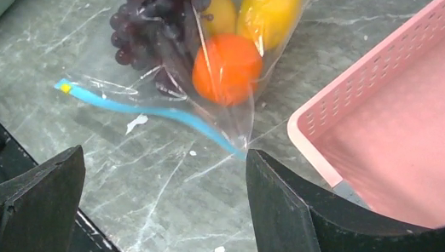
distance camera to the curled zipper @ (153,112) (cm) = 44.3
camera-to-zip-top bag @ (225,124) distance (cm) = 40.5
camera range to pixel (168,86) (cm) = 42.1
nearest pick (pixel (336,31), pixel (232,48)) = pixel (232,48)
